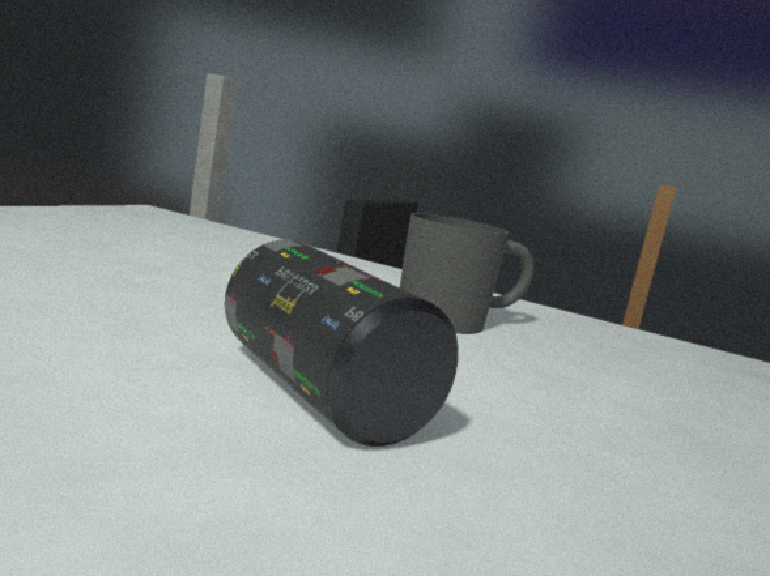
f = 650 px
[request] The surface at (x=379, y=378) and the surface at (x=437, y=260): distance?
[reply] 224 millimeters.
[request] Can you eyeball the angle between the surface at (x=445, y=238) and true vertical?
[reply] 1°.
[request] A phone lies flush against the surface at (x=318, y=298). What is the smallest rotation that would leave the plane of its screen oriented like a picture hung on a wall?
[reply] 43°.
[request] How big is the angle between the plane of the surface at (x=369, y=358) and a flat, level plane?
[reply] 90°.
